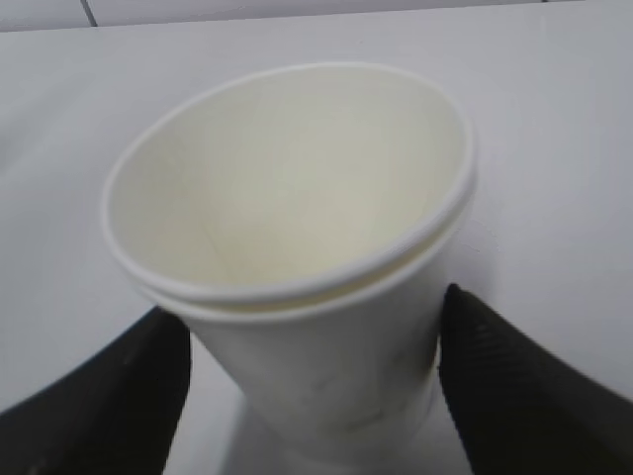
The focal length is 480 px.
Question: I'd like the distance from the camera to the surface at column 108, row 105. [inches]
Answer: 13.2 in

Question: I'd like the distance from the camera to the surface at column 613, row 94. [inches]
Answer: 9.3 in

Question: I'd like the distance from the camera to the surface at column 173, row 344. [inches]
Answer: 4.2 in

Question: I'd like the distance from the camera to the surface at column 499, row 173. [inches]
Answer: 8.2 in

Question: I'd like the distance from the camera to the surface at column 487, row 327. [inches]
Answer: 3.9 in

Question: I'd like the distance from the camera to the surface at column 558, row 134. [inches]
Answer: 8.7 in

